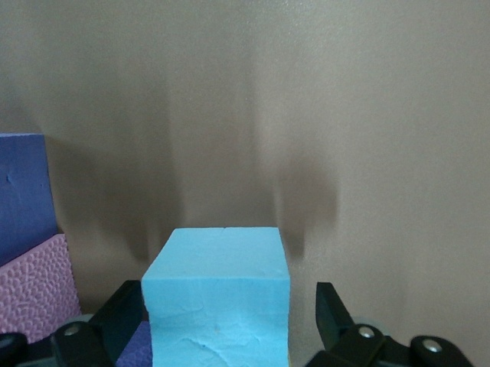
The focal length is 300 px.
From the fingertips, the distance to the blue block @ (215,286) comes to 2.1 inches.
